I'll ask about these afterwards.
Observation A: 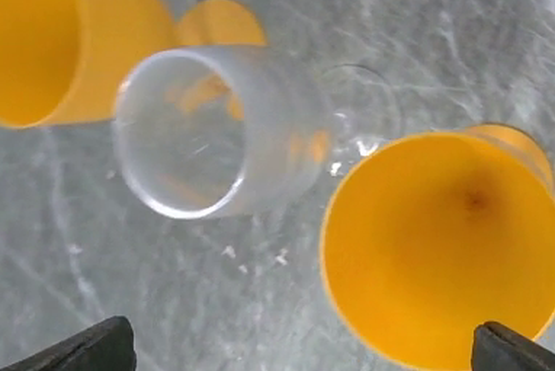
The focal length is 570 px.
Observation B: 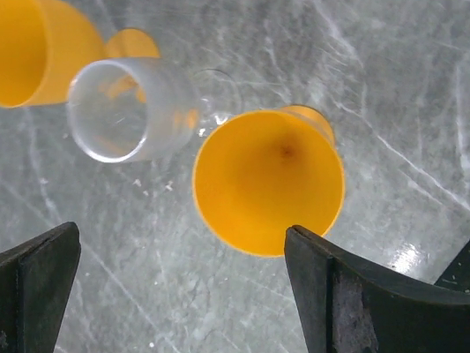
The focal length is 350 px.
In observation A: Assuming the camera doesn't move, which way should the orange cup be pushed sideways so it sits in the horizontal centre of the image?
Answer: right
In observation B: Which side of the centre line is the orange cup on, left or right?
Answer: left
